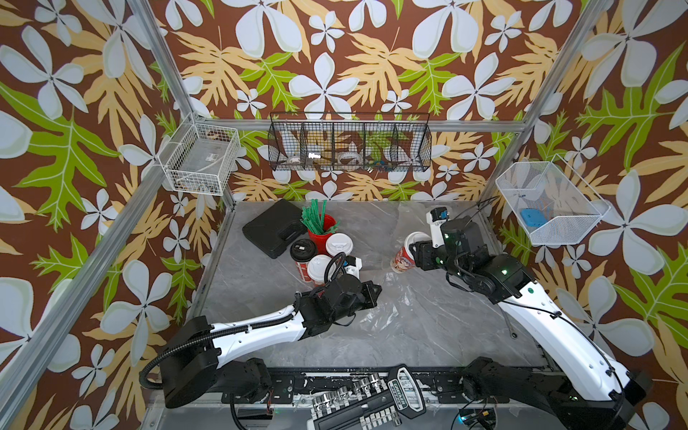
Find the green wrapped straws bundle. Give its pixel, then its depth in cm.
(313, 215), 96.2 cm
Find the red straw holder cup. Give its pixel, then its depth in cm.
(318, 241), 87.8 cm
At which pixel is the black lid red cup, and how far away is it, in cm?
(302, 249), 84.9 cm
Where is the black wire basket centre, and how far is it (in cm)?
(315, 141), 101.1 cm
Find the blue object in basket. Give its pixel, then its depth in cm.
(532, 216), 82.2 cm
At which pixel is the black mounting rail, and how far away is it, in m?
(283, 386), 0.759 m
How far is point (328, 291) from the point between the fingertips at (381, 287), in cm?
23.2
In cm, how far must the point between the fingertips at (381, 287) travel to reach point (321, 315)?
23.9
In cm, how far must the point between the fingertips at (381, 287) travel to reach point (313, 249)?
24.9
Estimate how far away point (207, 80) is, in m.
0.85
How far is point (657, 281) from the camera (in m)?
0.55
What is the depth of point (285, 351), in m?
0.83
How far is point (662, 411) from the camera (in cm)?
54.0
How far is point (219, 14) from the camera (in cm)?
71.2
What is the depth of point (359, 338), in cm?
75.2
